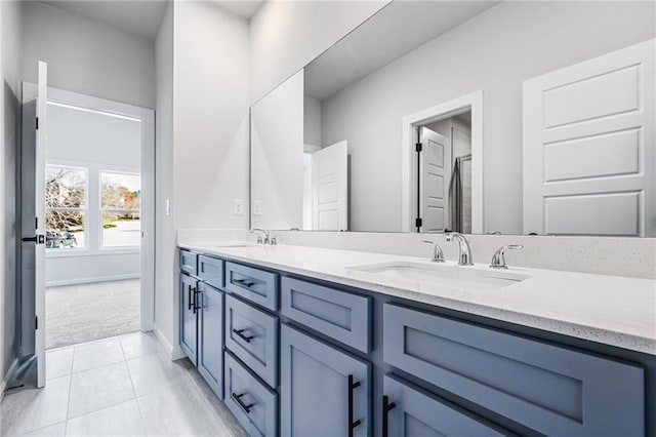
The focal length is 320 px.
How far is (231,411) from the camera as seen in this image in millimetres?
1630

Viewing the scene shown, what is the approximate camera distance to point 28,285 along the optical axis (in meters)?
2.28

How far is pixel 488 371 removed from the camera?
59cm

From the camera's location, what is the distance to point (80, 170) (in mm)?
5195

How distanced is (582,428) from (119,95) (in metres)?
3.43

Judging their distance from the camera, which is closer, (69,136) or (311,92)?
(311,92)

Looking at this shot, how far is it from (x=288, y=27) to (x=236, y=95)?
72cm

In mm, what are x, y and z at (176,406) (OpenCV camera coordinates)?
(-807, 1004, 1712)

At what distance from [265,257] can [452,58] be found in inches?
44.1

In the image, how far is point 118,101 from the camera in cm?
275

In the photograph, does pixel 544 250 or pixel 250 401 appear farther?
pixel 250 401

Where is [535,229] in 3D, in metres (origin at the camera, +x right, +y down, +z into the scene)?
(0.69, 0.04, 1.07)

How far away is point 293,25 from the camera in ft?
7.04

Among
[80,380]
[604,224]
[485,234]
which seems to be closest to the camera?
[604,224]

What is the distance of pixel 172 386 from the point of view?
193 centimetres

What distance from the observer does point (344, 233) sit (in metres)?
1.83

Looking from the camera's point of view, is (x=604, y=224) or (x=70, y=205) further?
(x=70, y=205)

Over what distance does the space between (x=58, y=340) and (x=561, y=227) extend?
3.58 m

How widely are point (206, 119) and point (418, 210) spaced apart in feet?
6.06

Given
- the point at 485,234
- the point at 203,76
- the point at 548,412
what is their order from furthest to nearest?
the point at 203,76
the point at 485,234
the point at 548,412

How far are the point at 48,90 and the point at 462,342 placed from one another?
322cm

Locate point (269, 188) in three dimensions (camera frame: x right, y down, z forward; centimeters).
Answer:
(-46, -24, 251)

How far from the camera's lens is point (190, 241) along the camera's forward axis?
2.37m
